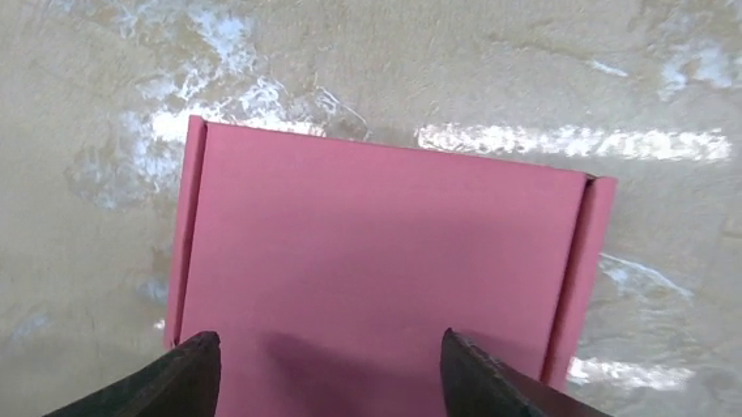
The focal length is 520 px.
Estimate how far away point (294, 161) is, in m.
0.160
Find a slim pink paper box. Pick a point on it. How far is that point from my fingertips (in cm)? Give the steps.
Where the fingertips would meet: at (329, 343), depth: about 14.9 cm
Slim pink paper box: at (331, 256), depth: about 16.0 cm
Ahead = object depth - fingertip depth = 16.0 - 14.9 = 1.1 cm
Right of the fingertips: about 0.0 cm
Down from the fingertips: about -2.5 cm
Total distance = sqrt(ahead^2 + right^2 + down^2) = sqrt(1.1^2 + 0.0^2 + (-2.5)^2) = 2.7 cm
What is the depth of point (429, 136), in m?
0.175
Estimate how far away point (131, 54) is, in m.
0.197
